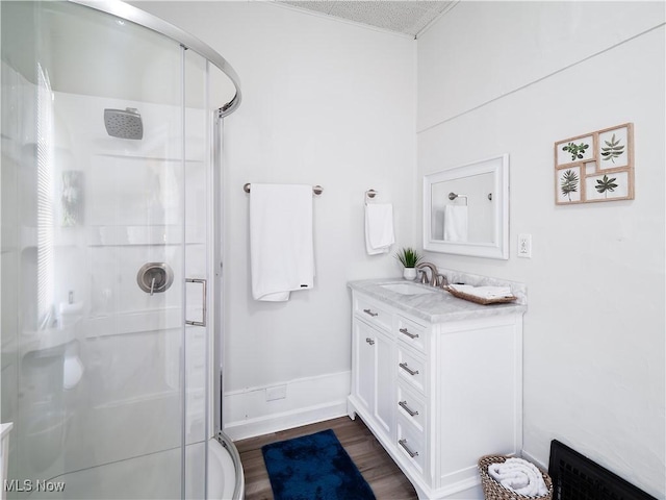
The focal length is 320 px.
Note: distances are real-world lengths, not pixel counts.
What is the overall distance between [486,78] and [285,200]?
1.29m

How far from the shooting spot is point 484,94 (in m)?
1.73

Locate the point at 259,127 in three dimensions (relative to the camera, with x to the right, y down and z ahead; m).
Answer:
(-0.45, -0.74, 1.95)

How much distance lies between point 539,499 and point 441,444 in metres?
0.37

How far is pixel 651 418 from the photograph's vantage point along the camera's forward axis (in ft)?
3.61

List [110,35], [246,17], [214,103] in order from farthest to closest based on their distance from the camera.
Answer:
[246,17]
[214,103]
[110,35]

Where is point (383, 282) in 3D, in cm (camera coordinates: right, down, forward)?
(33, 22, 212)

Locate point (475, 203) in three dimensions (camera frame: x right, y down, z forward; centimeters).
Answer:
(80, -26, 181)

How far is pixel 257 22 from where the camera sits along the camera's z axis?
1.93 meters

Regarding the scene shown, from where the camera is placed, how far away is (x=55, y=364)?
951 millimetres

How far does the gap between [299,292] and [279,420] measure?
81 cm

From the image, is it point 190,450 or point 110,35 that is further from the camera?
point 190,450

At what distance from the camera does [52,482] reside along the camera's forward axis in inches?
37.6

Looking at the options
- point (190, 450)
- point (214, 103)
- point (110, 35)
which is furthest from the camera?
point (214, 103)

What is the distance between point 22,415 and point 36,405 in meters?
0.04

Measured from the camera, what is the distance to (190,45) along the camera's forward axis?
1087 mm

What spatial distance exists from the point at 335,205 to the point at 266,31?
1135 mm

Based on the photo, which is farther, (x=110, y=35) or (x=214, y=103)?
(x=214, y=103)

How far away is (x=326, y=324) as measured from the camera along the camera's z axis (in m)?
2.14

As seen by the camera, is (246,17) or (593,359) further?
(246,17)

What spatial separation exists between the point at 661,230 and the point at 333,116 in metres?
1.72

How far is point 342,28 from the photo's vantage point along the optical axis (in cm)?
212

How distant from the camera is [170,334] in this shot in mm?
1080
